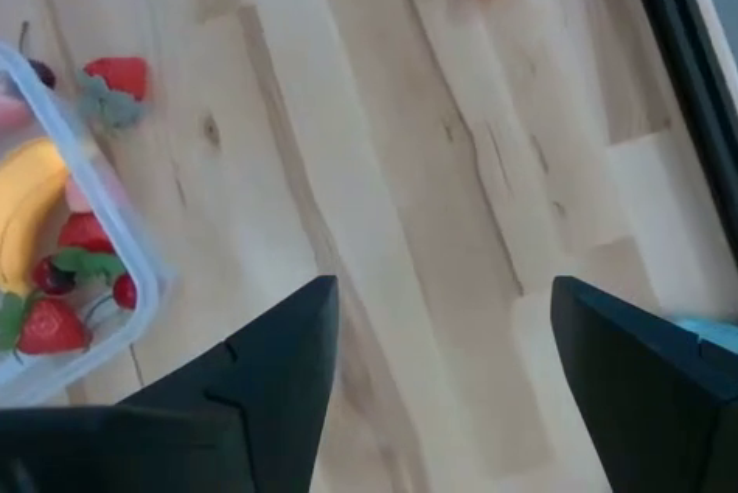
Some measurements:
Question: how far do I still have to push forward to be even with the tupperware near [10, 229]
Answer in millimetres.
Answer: 155

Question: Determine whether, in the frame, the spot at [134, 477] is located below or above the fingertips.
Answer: below

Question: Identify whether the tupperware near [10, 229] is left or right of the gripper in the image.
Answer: left

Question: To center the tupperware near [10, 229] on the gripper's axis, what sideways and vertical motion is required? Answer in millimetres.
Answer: left by 228, then down by 49

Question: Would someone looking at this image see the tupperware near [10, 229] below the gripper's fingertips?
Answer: no

